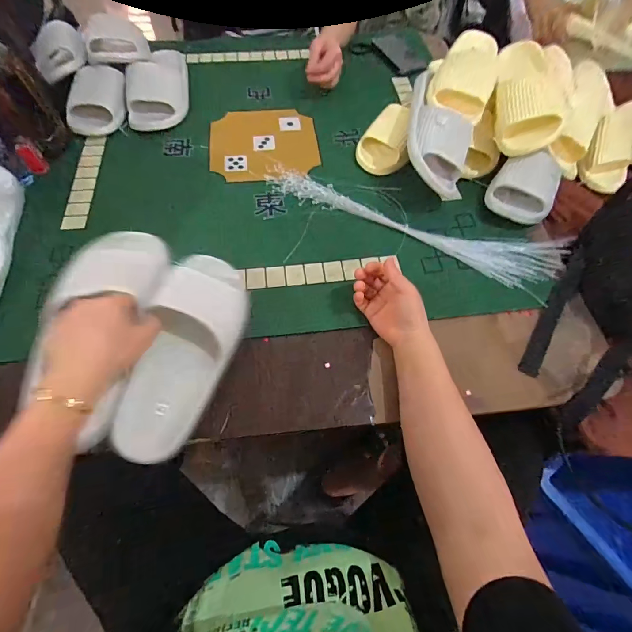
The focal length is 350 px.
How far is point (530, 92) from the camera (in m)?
0.580
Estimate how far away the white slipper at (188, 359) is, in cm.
42.9
